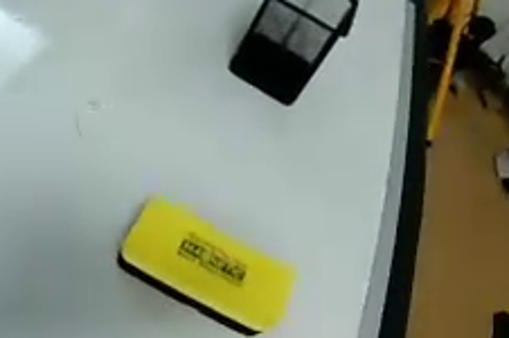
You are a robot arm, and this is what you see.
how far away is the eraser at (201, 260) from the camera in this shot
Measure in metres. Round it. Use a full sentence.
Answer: The eraser at (201, 260) appears at a camera distance of 0.29 m.
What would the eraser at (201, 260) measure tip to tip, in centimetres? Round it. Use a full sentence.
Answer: The true length of the eraser at (201, 260), not its pixel size, is 11 cm.
